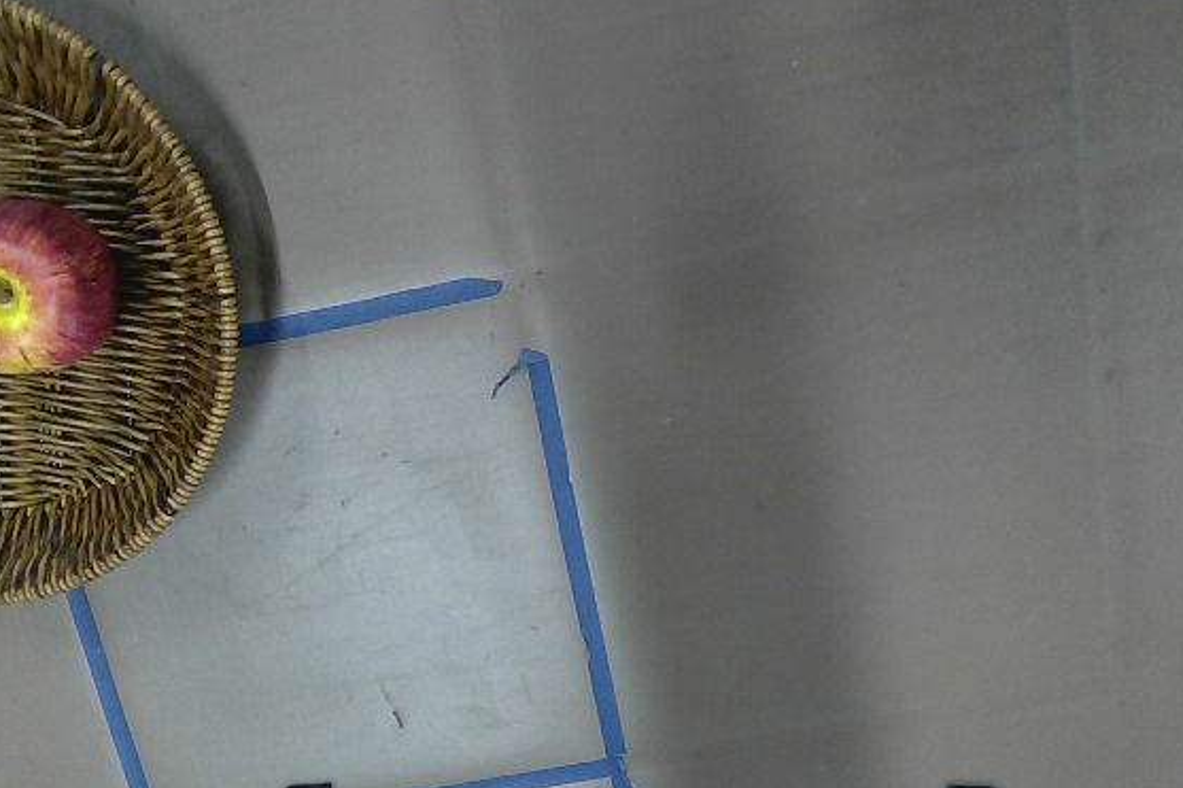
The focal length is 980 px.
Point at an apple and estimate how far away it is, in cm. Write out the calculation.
Pixel: (13, 270)
Opposite edges: (15, 198), (15, 372)
Size in pixels = 372 − 198 = 174 px
Physical size ≈ 6.5 cm
Depth = focal length × physical size ÷ size in pixels = 980 × 6.5 ÷ 174 = 36.6 cm
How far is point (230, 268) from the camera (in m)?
0.395
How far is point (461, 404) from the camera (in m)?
0.441
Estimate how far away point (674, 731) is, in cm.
47.4
